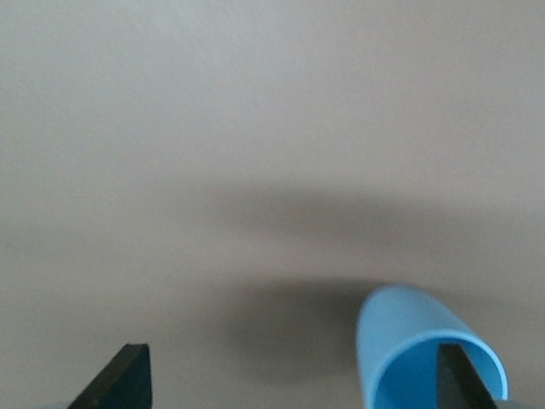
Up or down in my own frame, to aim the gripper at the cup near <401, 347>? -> down
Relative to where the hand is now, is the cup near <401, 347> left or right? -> right
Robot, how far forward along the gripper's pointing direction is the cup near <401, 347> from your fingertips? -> 78mm
